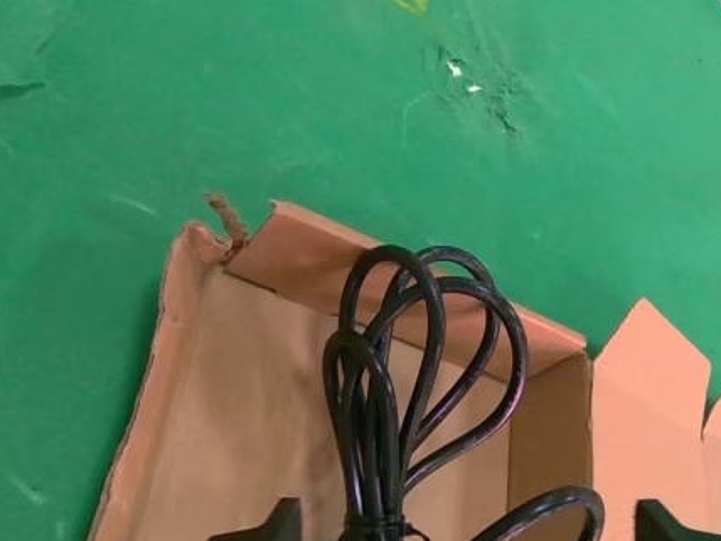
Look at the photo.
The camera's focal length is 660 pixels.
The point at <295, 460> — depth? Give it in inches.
Roughly 11.1 inches.

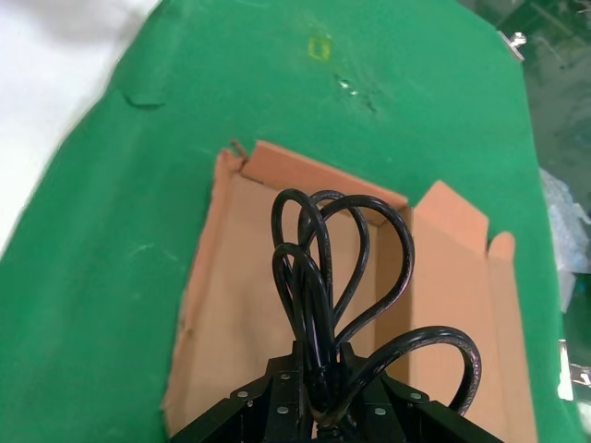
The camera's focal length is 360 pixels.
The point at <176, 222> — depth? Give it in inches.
Roughly 12.9 inches.

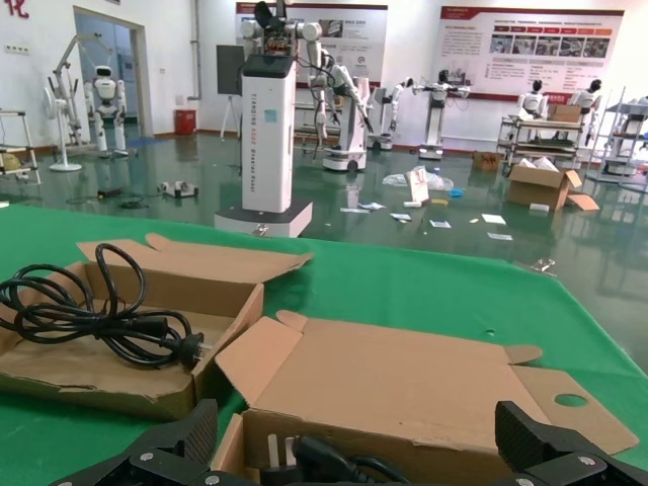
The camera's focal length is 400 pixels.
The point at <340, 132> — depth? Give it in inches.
Roughly 200.1 inches.

